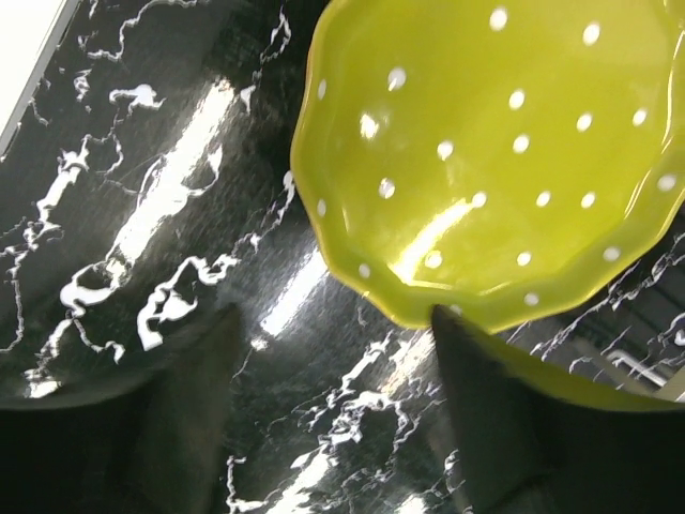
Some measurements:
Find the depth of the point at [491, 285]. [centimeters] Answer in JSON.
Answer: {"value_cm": 22.8}
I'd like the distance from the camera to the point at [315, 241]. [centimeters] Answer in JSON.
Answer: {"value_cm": 22.7}
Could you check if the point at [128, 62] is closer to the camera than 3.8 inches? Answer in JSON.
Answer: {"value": false}
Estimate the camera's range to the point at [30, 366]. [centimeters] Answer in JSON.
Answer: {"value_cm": 23.4}
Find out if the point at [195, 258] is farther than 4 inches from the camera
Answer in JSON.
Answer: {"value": true}
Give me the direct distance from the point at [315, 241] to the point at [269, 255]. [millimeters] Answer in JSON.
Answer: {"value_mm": 26}
